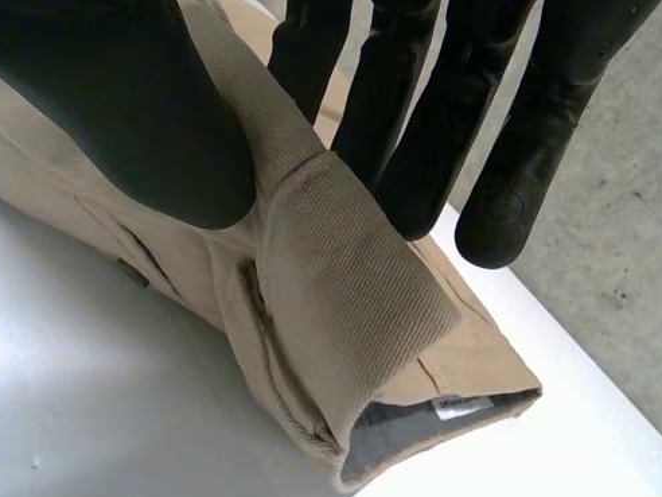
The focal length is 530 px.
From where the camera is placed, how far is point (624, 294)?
617 millimetres

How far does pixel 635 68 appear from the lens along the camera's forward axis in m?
0.609

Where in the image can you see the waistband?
[345, 291]

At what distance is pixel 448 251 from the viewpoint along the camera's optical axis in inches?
24.19

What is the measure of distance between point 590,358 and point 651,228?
0.168 m

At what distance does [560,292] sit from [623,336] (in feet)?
0.278

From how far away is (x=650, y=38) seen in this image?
0.600 metres

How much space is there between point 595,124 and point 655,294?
0.210 metres

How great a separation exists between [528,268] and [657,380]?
19.0 cm

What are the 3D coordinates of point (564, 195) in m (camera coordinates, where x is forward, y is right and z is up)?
(0.654, 0.288, 0.065)

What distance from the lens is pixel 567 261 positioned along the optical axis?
652 millimetres

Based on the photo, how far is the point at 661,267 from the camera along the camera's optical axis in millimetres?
596

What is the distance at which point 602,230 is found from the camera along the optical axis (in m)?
0.631

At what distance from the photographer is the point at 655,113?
0.598 meters

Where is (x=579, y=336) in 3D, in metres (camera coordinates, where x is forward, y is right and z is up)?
(0.643, 0.302, -0.107)
